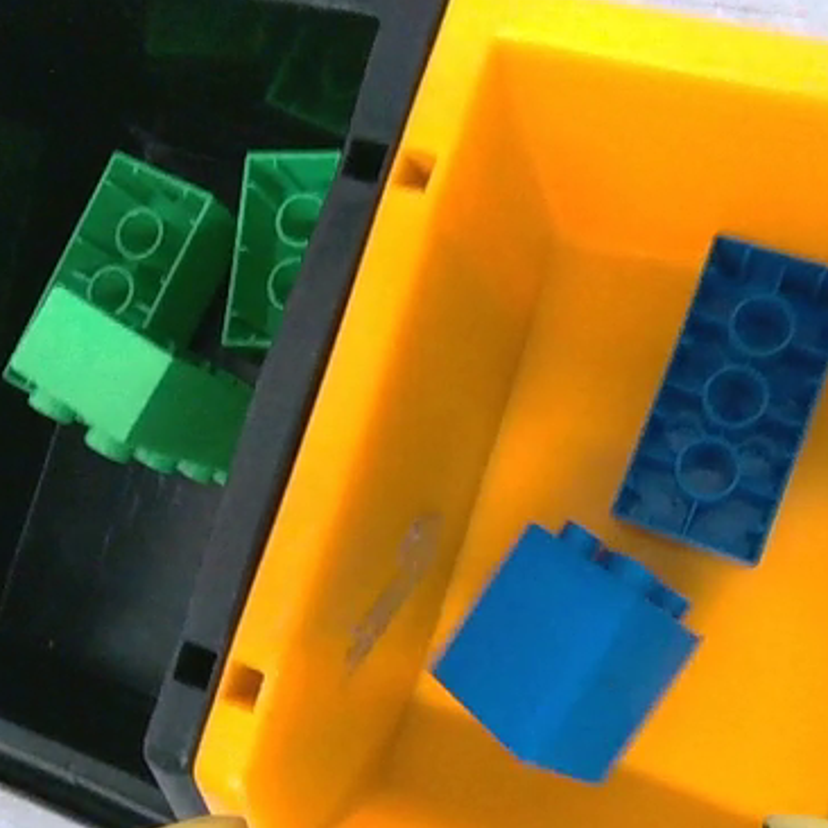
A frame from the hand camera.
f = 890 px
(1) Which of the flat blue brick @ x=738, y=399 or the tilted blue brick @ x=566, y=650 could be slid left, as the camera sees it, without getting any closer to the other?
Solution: the tilted blue brick
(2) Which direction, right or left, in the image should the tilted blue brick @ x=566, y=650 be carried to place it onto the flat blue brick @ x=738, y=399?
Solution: right
